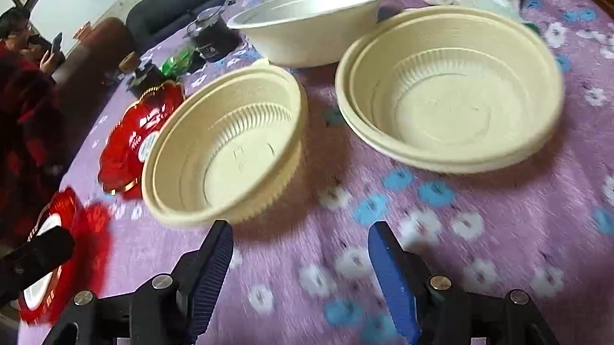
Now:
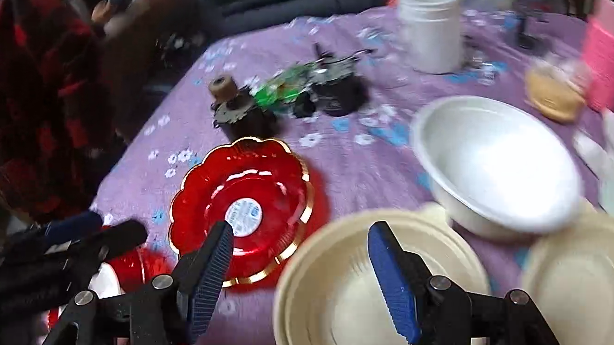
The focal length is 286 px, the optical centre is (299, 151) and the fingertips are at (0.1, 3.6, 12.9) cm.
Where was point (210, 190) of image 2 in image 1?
[127, 139]
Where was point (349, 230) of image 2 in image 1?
[198, 99]
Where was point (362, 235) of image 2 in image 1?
[211, 104]
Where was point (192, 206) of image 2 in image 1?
[114, 155]
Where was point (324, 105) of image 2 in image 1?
[207, 55]
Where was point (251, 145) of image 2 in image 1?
[152, 95]
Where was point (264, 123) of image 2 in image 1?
[164, 81]
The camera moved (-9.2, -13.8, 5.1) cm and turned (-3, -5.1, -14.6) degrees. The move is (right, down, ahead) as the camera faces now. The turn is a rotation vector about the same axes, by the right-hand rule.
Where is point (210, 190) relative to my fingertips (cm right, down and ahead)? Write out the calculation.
In image 1: (127, 139)
Lens distortion: too large to triangulate
Depth ≈ 31.8 cm
Right of the camera ≈ -10.4 cm
Down from the camera ≈ 4.6 cm
Offset = (right, down, depth) − fingertips = (-10.4, 4.6, 31.8) − (0.1, 3.6, 12.9) = (-10.5, 1.0, 18.9) cm
Is that point where the fingertips would close? no
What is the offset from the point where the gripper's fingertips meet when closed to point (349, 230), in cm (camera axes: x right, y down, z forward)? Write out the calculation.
In image 1: (198, 99)
Lens distortion: small
Without the rotation = (198, 99) rotated by (3, 5.1, 14.6) degrees = (242, 65)
Disparity in y = 65 − 230 = -165 px
Pixels from centre = 65 − 151 = -86 px
Depth = (focal length × move down − pixels from centre × move ahead) ÷ disparity = (286 × (-13.8) − (-86) × 5.1) ÷ (-165) = (-3946.8 − (-438.6)) ÷ (-165) = -3508.2 ÷ (-165) = 21.3 cm
Right of the camera ≈ 3.9 cm
Down from the camera ≈ 6.1 cm
Offset = (right, down, depth) − fingertips = (3.9, 6.1, 21.3) − (0.1, 3.6, 12.9) = (3.8, 2.5, 8.4) cm
Is that point where the fingertips would close? no
